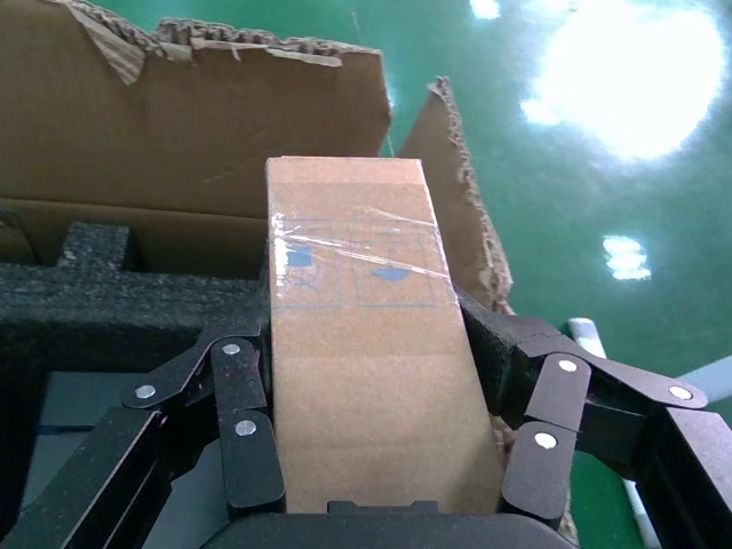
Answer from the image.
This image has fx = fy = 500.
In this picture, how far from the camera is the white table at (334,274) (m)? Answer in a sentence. This photo doesn't show any white table.
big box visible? Yes.
